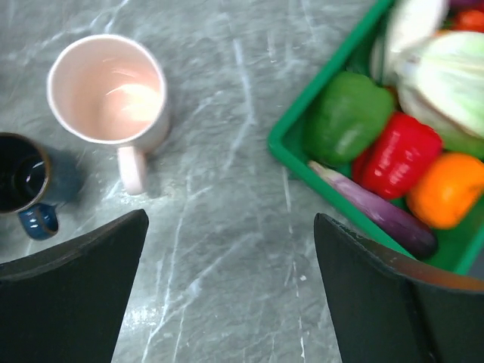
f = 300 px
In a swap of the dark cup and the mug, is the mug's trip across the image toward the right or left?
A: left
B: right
A
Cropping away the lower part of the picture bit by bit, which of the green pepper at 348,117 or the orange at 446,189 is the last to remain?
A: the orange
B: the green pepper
B
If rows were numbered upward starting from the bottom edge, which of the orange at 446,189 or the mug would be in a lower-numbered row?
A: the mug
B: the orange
B
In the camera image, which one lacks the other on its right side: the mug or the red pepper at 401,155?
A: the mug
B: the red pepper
B
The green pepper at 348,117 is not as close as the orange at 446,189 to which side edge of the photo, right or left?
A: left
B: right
B
